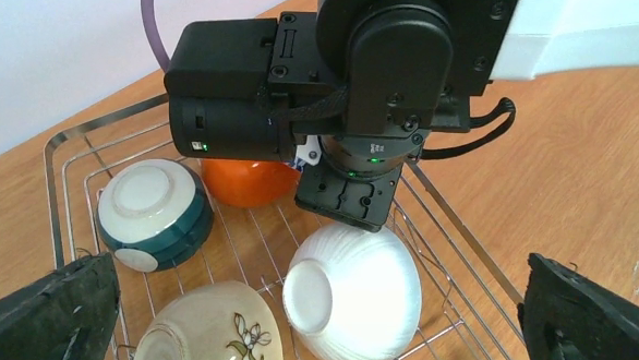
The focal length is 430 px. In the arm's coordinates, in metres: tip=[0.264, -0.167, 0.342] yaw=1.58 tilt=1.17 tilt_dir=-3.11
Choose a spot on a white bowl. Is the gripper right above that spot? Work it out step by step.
White bowl: at (352, 287)
Where the gripper would land: below the picture
Error right in the picture: about 0.015 m
Error up in the picture: about 0.079 m
Picture right, in the arm's axes = (cos(yaw), sin(yaw)) = (cos(1.58), sin(1.58)) = (-0.009, 1.000)
Picture up, in the arm's axes = (-sin(yaw), cos(yaw)) = (-1.000, -0.009)
Move = error right * picture right + error up * picture up = 0.015 * (-0.009, 1.000) + 0.079 * (-1.000, -0.009) = (-0.079, 0.014) m
Goal = tip + move = (0.264, -0.167) + (-0.079, 0.014) = (0.185, -0.153) m
Distance to move = sqrt((-0.079)^2 + 0.014^2) = 0.080 m
Lined up (within 0.02 m)? 0.080 >= 0.02, so no
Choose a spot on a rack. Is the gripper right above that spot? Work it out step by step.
Rack: at (456, 355)
Where the gripper would land: below the picture
Error right in the picture: about 0.110 m
Error up in the picture: about 0.064 m
Picture right, in the arm's axes = (cos(yaw), sin(yaw)) = (cos(1.58), sin(1.58)) = (-0.009, 1.000)
Picture up, in the arm's axes = (-sin(yaw), cos(yaw)) = (-1.000, -0.009)
Move = error right * picture right + error up * picture up = 0.110 * (-0.009, 1.000) + 0.064 * (-1.000, -0.009) = (-0.065, 0.109) m
Goal = tip + move = (0.264, -0.167) + (-0.065, 0.109) = (0.199, -0.058) m
Distance to move = sqrt((-0.065)^2 + 0.109^2) = 0.127 m
Lined up (within 0.02 m)? 0.127 >= 0.02, so no
